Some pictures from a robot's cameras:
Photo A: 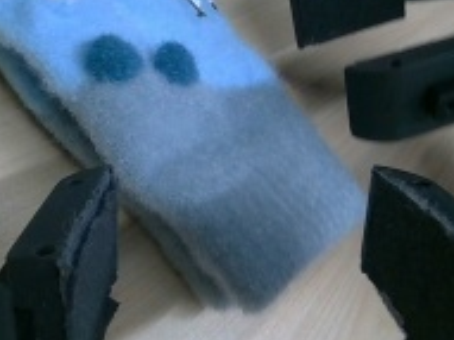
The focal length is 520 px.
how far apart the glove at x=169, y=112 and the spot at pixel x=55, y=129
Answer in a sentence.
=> It comes to 0.028m.
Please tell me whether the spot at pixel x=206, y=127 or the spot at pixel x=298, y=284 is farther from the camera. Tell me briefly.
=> the spot at pixel x=298, y=284
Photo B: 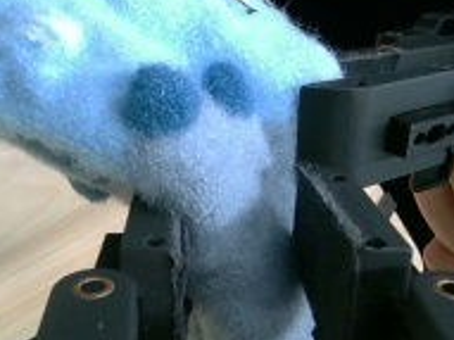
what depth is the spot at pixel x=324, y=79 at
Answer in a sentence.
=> It's roughly 0.113m from the lens.
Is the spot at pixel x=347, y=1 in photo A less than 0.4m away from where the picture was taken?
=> Yep
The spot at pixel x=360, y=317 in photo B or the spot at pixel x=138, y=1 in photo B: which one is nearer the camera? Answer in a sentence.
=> The spot at pixel x=360, y=317 in photo B is in front.
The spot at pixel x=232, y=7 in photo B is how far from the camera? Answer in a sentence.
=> That's 0.113m.
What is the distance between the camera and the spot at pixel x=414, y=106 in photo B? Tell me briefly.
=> Roughly 0.117m.
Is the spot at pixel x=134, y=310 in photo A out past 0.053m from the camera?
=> Yep
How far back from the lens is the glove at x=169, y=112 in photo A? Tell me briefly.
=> Depth: 0.121m.
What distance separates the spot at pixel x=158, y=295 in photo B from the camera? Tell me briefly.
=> Approximately 0.074m.
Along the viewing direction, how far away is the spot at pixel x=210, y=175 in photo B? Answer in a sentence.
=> I'd say 0.098m.
